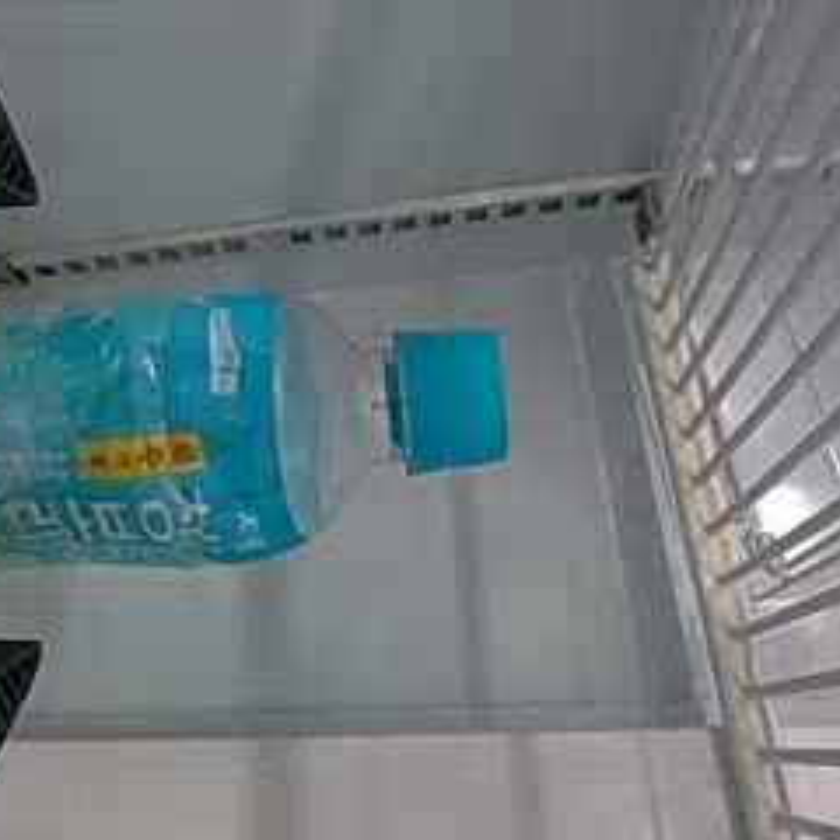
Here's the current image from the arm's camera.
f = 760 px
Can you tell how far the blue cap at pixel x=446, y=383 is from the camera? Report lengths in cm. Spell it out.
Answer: fifteen centimetres
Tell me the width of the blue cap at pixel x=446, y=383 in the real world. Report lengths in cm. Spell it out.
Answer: two centimetres
